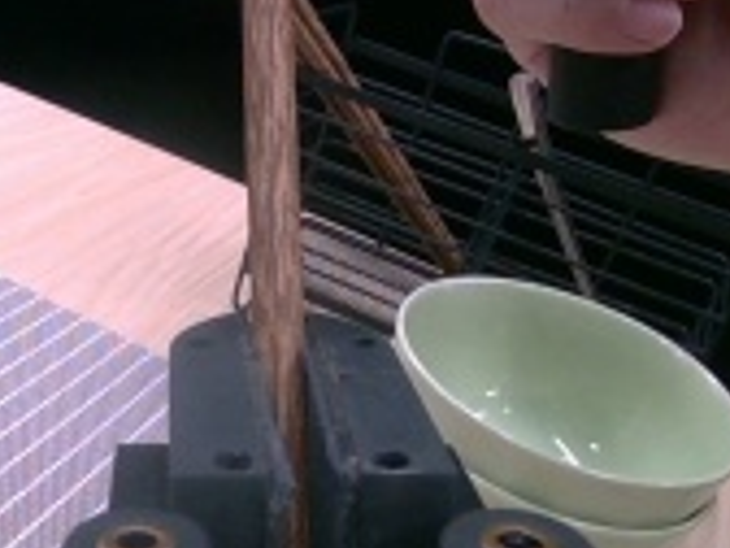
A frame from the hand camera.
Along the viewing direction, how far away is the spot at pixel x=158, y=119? 1.349 metres from the camera.
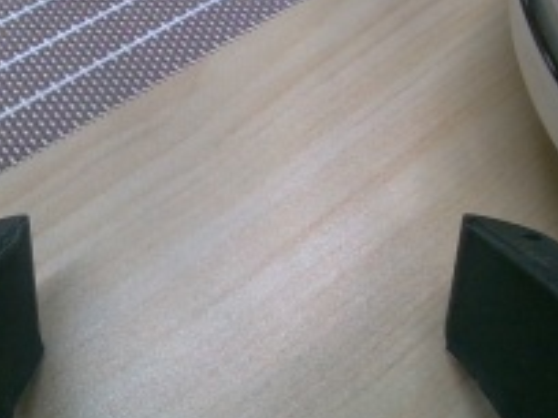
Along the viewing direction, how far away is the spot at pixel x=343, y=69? 0.141 metres from the camera.
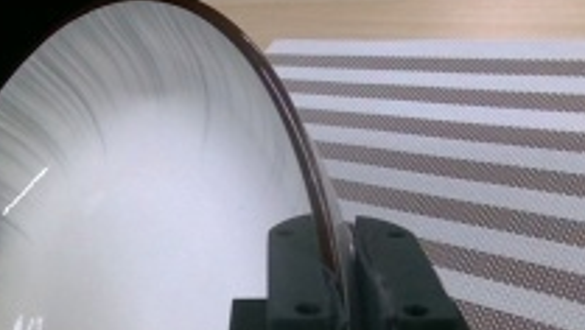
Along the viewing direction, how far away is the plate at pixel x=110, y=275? 0.178 metres from the camera.
